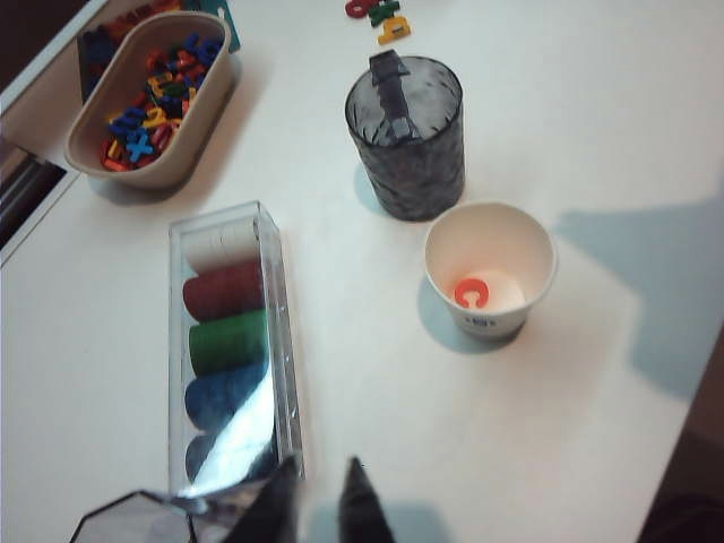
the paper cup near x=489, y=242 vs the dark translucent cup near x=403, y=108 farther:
dark translucent cup
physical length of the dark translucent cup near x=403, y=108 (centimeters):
11
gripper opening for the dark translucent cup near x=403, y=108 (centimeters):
7
